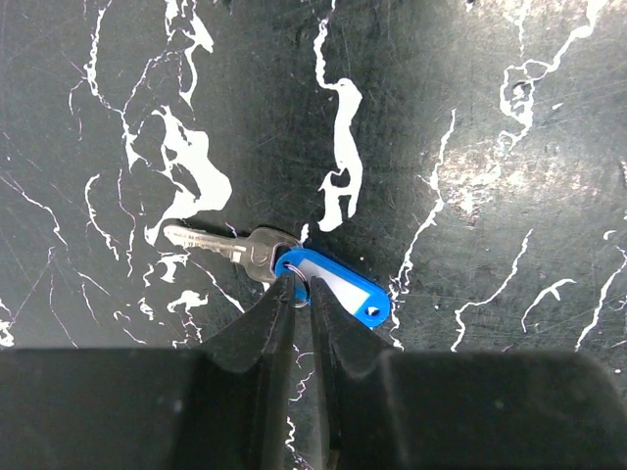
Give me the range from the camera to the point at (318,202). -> The camera is 135 millimetres from the point at (318,202).
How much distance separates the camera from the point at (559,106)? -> Roughly 105 millimetres from the viewpoint.
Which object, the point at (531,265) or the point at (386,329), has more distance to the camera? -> The point at (386,329) is the farther one.
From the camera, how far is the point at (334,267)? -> I'd say 142 millimetres.
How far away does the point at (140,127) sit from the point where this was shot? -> Roughly 133 millimetres from the viewpoint.
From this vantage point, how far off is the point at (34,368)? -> Its depth is about 33 millimetres.
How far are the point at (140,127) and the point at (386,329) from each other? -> I'd say 122 millimetres.
